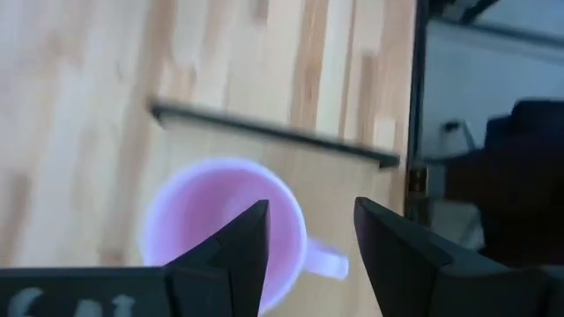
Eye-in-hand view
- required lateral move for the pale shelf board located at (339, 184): right
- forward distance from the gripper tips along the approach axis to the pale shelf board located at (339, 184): 27.4 cm
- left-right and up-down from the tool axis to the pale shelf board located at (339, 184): right: 6.6 cm, then down: 11.4 cm
